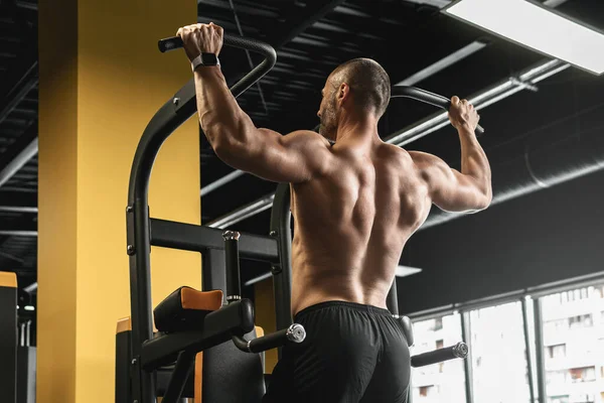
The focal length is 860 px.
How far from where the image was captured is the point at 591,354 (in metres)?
8.10

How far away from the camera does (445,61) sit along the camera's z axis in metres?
6.92

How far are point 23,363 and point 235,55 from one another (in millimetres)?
3222

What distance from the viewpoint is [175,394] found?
245cm

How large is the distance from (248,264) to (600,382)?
17.8ft

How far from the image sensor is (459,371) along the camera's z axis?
976 centimetres

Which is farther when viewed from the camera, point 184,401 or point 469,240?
point 469,240

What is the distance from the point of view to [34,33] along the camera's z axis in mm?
5832

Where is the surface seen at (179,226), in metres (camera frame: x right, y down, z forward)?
(-0.43, 0.09, 2.99)

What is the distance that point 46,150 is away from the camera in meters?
4.11

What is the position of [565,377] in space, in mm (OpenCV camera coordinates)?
(2583, 1724, 8398)

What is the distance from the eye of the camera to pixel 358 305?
2.15 meters

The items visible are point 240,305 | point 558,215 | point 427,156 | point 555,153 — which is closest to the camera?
point 240,305

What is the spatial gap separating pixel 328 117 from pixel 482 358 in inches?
294

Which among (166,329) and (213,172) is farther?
(213,172)

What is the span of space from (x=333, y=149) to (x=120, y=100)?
6.78ft

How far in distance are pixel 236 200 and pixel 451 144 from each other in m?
2.61

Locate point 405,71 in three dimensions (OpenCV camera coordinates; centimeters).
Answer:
(80, -101, 664)

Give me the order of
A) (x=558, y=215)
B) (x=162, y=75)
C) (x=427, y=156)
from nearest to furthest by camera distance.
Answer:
(x=427, y=156)
(x=162, y=75)
(x=558, y=215)

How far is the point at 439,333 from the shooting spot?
1005 centimetres

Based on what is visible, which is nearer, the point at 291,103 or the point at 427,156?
the point at 427,156

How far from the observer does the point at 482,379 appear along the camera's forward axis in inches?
368

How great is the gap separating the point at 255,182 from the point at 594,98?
12.0 feet
